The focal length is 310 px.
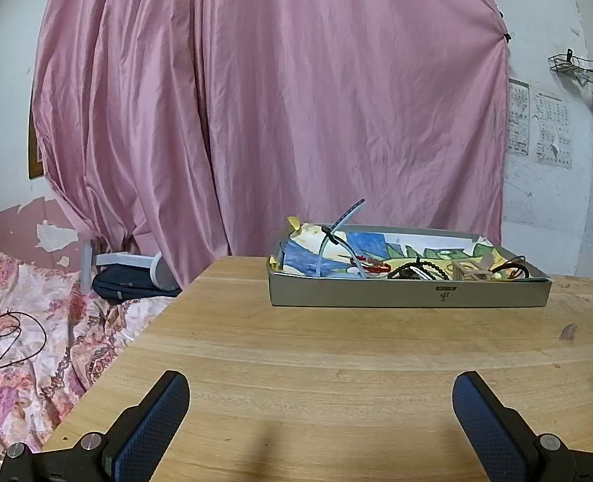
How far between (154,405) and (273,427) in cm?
10.6

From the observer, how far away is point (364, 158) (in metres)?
0.911

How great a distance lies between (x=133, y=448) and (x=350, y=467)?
0.388 feet

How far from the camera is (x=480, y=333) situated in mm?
254

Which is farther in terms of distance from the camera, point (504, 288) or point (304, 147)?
point (304, 147)

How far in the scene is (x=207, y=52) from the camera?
0.806 meters

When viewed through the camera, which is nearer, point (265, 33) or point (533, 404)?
point (533, 404)

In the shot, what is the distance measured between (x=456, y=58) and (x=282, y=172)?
674 mm

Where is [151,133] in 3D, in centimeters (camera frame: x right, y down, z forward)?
(-40.7, -31.2, 77.9)

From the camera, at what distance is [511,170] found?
900 mm

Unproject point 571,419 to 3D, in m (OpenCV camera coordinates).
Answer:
(0.195, 0.118, 0.129)

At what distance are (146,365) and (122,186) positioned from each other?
3.295 ft

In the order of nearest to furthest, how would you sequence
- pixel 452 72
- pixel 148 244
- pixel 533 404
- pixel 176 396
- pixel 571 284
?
pixel 176 396 < pixel 533 404 < pixel 571 284 < pixel 452 72 < pixel 148 244

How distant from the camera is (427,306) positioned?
30.6cm

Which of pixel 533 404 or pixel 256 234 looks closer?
pixel 533 404

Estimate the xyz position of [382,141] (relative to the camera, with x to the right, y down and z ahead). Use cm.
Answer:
(25.0, -30.5, 88.3)

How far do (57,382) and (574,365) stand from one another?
2.896 ft

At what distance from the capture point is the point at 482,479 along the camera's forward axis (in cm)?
10.7

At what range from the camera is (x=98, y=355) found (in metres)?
0.562

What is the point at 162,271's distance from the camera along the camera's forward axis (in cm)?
82.4

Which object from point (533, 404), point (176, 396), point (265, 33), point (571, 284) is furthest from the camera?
point (265, 33)

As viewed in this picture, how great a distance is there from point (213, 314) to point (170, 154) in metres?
0.658

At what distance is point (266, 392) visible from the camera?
19.0cm
